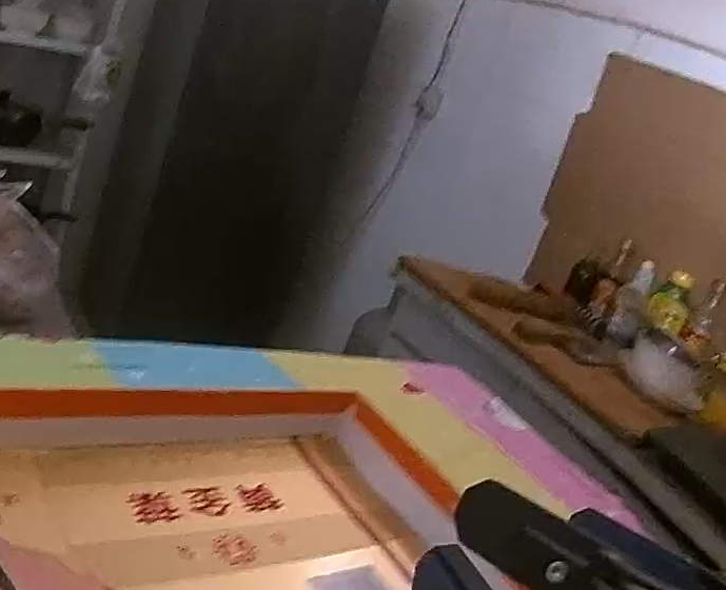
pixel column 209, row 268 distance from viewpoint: 1.93 m
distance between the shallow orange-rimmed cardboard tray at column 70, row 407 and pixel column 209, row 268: 1.71 m
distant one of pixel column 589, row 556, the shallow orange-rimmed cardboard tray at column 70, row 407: the shallow orange-rimmed cardboard tray at column 70, row 407
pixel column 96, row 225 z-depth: 2.05 m
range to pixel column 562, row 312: 1.32 m
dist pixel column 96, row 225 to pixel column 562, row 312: 1.52 m
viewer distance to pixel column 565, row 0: 1.63 m
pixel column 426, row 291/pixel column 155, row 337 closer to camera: pixel column 426, row 291
